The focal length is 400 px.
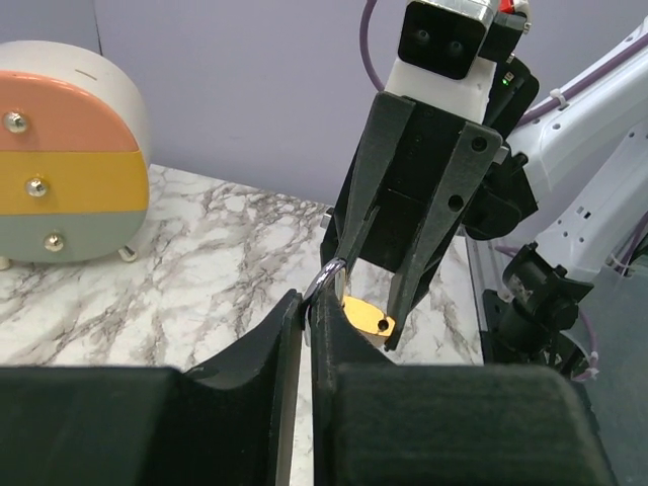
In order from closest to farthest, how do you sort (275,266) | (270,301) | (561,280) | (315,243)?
1. (561,280)
2. (270,301)
3. (275,266)
4. (315,243)

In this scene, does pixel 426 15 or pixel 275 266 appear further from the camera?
pixel 275 266

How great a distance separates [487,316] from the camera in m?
0.581

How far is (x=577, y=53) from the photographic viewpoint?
60.5 cm

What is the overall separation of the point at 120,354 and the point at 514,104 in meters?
0.460

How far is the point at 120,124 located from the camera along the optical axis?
444 mm

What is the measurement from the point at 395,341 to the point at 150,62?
766mm

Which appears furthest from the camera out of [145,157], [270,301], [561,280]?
[270,301]

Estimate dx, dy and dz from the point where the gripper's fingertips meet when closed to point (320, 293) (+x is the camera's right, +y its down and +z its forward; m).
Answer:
(0.005, -0.003, -0.013)

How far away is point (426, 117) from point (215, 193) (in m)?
0.595

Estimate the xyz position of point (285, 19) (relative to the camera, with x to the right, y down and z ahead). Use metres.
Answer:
(-0.071, -0.378, 0.651)

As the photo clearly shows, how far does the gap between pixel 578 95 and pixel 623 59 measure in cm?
4.0

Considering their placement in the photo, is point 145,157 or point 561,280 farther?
point 145,157

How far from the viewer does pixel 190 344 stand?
470mm

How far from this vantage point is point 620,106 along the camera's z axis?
1.058 feet

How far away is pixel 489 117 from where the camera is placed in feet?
0.917

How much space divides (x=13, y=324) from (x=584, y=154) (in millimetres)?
619

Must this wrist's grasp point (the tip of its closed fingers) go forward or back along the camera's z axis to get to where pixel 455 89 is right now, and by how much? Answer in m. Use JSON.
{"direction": "forward", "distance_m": 0.069}

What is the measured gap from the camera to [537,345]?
51.1cm

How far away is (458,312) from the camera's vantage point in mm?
588

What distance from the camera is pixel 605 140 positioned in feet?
1.105

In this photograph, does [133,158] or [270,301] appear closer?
[133,158]

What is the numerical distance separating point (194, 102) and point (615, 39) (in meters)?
0.708

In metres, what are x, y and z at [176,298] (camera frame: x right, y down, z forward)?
(-0.200, 0.066, 0.524)

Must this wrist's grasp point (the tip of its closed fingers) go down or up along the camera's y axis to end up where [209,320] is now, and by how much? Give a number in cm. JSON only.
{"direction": "down", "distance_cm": 7.3}

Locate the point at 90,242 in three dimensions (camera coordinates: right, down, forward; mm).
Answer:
(-308, -8, 512)

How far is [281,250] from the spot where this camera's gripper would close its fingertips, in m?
0.498
